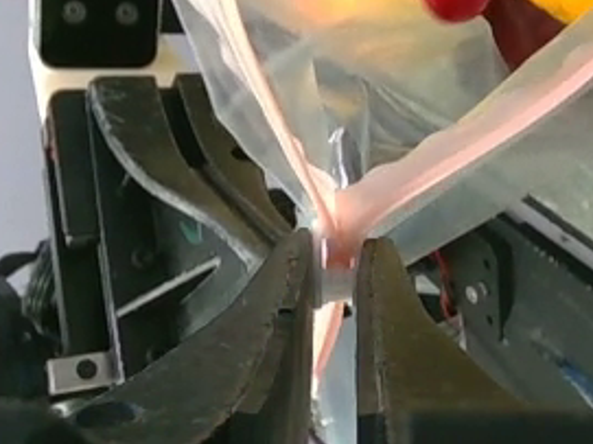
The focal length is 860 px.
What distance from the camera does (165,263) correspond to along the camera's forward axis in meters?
0.267

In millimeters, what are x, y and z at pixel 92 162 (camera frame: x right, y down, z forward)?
(-64, -19, 276)

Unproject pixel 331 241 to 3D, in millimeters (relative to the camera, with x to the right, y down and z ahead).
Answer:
(6, 3, 144)

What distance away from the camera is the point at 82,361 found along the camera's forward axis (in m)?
0.266

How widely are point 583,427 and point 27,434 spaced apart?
0.071 feet

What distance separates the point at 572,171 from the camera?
0.384 metres

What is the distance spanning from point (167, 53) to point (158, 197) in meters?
0.084

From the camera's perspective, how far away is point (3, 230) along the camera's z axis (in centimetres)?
75.7

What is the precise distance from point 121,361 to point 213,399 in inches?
7.13

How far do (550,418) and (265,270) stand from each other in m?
0.092

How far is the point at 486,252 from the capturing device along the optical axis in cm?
47.1

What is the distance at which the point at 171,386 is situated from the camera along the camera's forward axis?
8.5cm

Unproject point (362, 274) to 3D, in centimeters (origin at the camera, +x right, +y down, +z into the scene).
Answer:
(1.0, 0.7, 12.4)

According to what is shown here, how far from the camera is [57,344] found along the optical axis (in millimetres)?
329

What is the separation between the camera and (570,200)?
0.395m

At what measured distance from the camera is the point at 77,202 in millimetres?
274
